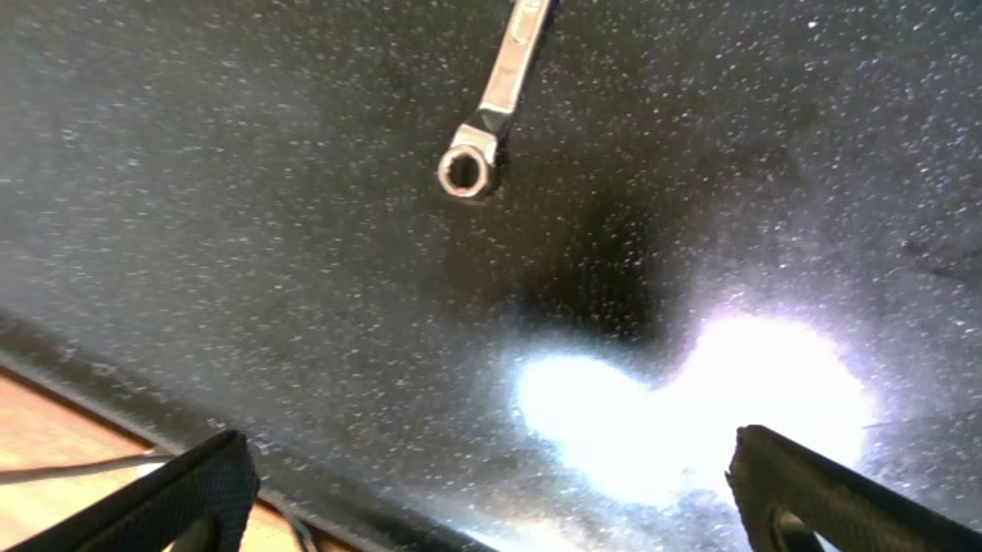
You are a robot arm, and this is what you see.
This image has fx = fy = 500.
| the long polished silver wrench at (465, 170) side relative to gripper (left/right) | Left. |
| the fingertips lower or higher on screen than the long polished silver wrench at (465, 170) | Lower. |
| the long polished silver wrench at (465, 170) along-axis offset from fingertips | 11 cm. |
